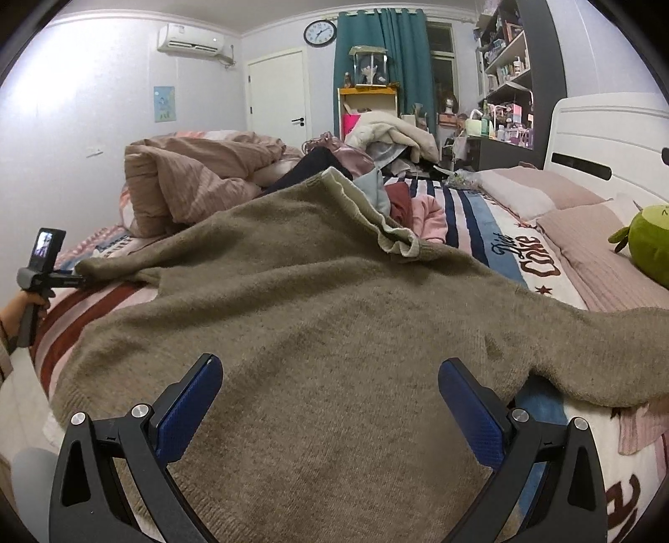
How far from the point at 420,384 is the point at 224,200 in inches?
26.23

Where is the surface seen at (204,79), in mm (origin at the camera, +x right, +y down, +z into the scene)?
(-1454, -2421, 2043)

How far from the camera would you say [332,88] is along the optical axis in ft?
7.904

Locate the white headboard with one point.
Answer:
(606, 138)

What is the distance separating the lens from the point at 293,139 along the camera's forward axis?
2.918 m

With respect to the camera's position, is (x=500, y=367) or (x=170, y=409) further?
(x=500, y=367)

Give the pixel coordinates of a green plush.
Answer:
(648,247)

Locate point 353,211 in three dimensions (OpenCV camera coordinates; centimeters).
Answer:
(3.6, -10.6, 35.7)

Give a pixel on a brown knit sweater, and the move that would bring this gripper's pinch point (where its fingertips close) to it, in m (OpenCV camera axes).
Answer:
(318, 318), offset (-0.011, -0.002, 0.141)

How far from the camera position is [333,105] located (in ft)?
8.295

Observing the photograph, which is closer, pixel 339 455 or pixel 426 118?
pixel 339 455

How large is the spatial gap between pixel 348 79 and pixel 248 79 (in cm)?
149.7

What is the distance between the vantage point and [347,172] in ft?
1.481

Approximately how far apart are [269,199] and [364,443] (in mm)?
348

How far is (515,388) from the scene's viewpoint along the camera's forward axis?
0.527ft

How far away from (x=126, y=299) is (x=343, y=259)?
375mm

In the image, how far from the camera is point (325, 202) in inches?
14.31

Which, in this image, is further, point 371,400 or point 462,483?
point 371,400

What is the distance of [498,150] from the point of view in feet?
3.408

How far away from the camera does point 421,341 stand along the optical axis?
0.768ft
